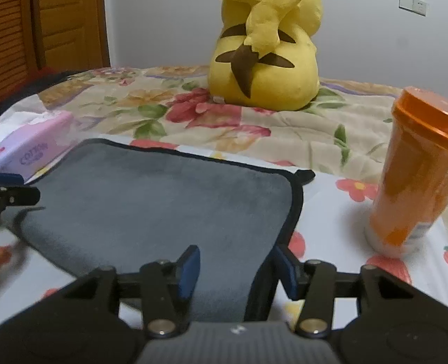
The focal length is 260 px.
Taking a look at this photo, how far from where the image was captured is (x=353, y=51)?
1191mm

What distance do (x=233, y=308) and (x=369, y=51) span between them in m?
1.531

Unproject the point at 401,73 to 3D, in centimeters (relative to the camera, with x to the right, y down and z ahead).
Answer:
(101.1, -64.6, 113.8)

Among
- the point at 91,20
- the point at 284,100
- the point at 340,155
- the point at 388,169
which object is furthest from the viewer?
the point at 91,20

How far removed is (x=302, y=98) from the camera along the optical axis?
50.0cm

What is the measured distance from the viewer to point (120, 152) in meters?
0.323

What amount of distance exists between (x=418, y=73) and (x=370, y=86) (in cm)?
89.2

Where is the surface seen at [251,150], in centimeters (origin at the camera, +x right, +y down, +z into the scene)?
(4.0, -4.7, 38.0)

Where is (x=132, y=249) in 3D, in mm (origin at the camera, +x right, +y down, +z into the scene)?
(-70, 51, 184)

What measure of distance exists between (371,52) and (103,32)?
5.852ft

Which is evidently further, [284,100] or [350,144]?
[284,100]

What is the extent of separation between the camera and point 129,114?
51.9 centimetres

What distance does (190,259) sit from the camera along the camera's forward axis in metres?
0.112

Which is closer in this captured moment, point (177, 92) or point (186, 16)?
point (177, 92)

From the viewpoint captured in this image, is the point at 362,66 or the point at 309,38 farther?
the point at 362,66

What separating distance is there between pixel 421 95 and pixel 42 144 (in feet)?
1.450

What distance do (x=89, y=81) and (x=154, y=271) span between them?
84.3cm

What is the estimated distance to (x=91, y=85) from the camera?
0.693m

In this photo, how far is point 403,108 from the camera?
144mm

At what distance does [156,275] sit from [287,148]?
1.083 feet

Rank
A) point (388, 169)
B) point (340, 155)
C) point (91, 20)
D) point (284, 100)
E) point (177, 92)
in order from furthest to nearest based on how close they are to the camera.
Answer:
point (91, 20)
point (177, 92)
point (284, 100)
point (340, 155)
point (388, 169)

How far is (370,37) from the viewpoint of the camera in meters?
1.102

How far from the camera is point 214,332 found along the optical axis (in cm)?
5.3
